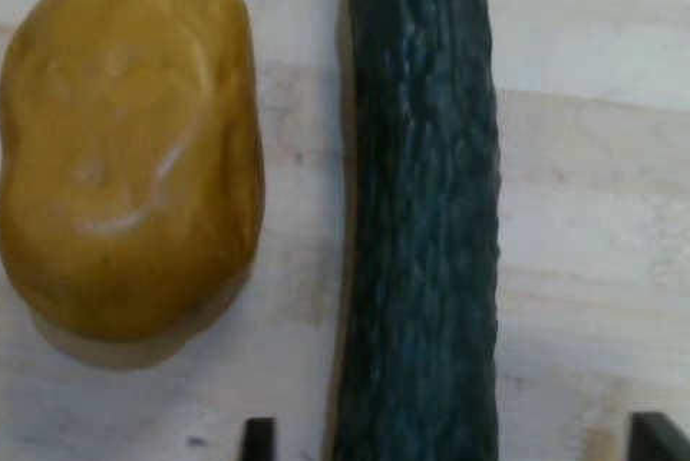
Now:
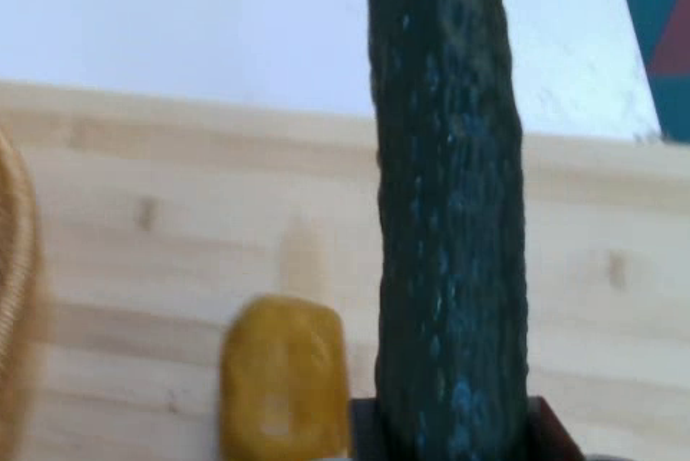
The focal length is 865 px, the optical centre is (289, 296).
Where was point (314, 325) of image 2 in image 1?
[185, 14]
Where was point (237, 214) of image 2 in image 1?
out of view
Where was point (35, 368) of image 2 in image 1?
out of view
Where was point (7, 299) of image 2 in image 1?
out of view
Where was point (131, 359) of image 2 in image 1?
out of view
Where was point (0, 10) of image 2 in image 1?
out of view
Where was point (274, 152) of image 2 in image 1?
out of view
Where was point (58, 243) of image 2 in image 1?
out of view
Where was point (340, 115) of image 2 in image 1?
out of view
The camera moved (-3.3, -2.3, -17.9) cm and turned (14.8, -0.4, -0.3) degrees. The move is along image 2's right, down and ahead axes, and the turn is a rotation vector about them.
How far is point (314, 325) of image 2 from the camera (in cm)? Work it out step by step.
Same point in image 1: (185, 14)
Lens distortion: small
Corrected for the turn = (185, 14) rotated by (-14.8, 0.4, 0.3) degrees = (197, 246)
Parallax in x = 197 − 314 = -117 px
Pixels from centre = 197 − 289 = -92 px
Depth = (focal length × move right − pixels from centre × move ahead) ÷ parallax = (865 × (-3.3) − (-92) × (-17.9)) ÷ (-117) = (-2854.5 − 1646.8) ÷ (-117) = -4501.3 ÷ (-117) = 38.5 cm
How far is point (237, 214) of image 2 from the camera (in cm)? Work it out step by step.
Same point in image 1: out of view, so can't triangulate
Depth ≈ 46.4 cm
